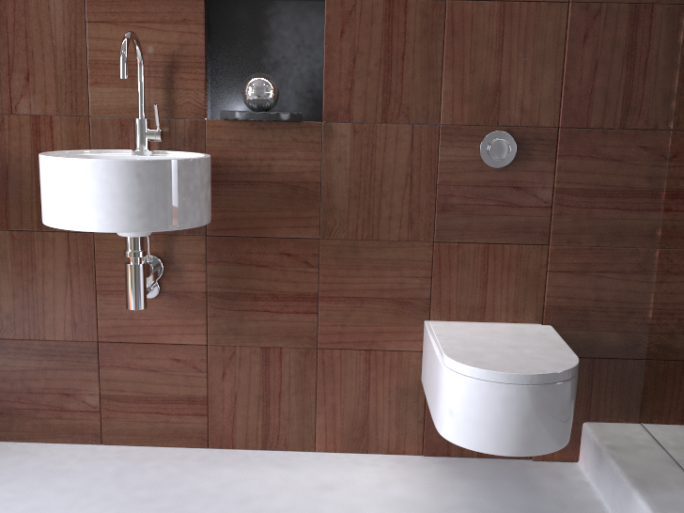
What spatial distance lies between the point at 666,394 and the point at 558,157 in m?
0.69

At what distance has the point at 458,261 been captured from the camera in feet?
7.62

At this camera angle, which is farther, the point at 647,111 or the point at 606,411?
the point at 606,411

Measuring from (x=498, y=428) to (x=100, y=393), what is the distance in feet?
3.92

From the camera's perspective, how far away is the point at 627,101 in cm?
224

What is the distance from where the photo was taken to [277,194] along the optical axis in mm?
2296

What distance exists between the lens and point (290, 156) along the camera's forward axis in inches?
89.7

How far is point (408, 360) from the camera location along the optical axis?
2376mm

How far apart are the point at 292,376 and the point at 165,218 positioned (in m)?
0.68

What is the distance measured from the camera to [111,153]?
2243mm

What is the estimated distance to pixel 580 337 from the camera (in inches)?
92.5

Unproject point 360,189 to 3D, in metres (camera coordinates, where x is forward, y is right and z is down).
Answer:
(2.29, 0.05, -0.18)

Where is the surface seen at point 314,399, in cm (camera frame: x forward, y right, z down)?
(240, -8, 42)

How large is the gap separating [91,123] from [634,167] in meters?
1.47

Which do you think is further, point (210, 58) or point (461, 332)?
point (210, 58)

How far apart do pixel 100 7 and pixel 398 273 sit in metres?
1.07

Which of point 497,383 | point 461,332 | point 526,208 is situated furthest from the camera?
point 526,208

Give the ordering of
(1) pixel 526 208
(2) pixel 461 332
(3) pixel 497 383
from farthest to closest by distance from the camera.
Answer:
(1) pixel 526 208 → (2) pixel 461 332 → (3) pixel 497 383

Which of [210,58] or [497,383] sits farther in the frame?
[210,58]

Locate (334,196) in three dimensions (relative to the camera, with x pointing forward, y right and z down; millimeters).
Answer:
(2297, -20, -163)

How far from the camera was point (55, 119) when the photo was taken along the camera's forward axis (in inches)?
89.2

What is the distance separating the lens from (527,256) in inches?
91.2

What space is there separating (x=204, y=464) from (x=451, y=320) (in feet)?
2.65
